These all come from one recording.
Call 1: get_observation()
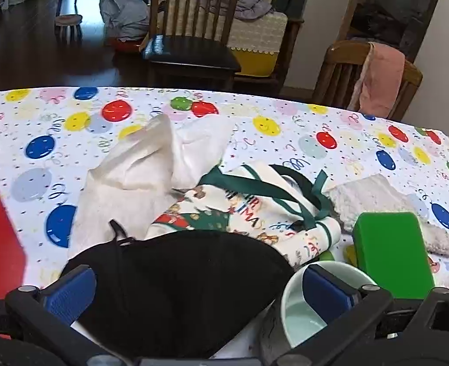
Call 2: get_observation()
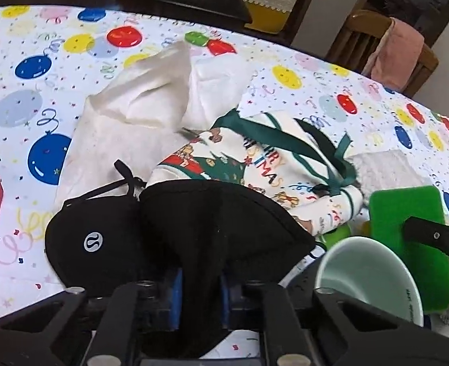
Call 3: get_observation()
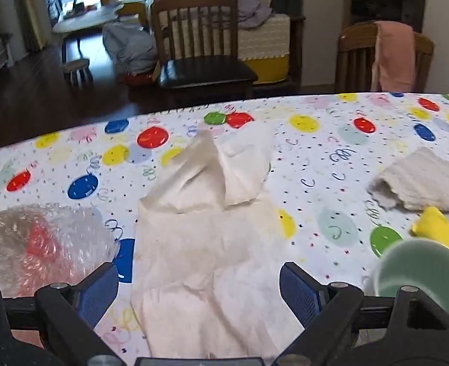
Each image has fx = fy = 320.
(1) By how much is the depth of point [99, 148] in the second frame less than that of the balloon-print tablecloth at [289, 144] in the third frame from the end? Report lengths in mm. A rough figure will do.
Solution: 196 mm
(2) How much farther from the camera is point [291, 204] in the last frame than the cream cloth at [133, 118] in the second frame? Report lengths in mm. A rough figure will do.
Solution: 57 mm
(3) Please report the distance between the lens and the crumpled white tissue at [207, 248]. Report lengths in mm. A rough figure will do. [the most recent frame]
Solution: approx. 288 mm
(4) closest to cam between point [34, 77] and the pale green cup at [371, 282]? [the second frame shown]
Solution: the pale green cup at [371, 282]
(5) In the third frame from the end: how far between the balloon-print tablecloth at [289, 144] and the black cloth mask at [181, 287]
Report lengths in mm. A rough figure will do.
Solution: approx. 302 mm
